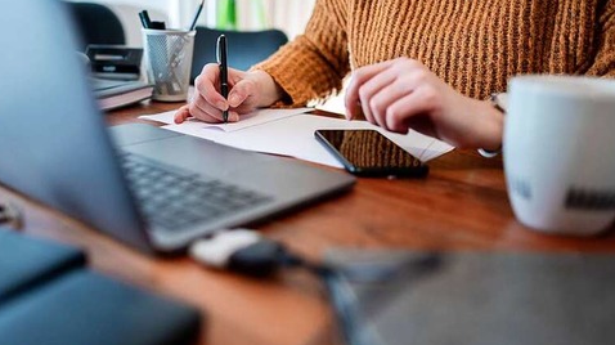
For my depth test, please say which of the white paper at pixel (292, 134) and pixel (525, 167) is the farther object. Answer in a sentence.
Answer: Of the white paper at pixel (292, 134) and pixel (525, 167), the one farther from the camera is the white paper at pixel (292, 134).
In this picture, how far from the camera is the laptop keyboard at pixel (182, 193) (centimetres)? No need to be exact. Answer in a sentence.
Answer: The estimated depth of the laptop keyboard at pixel (182, 193) from the camera is 53 cm.
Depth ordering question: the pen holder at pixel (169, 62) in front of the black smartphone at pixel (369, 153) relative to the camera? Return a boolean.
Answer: false
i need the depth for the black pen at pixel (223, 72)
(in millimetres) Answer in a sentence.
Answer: The black pen at pixel (223, 72) has a depth from the camera of 843 mm.
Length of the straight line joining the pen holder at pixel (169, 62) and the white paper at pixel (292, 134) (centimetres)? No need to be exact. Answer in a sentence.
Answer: The direct distance between the pen holder at pixel (169, 62) and the white paper at pixel (292, 134) works out to 30 cm.
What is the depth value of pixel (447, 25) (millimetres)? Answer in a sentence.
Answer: Relative to the camera, pixel (447, 25) sits at a depth of 952 mm.
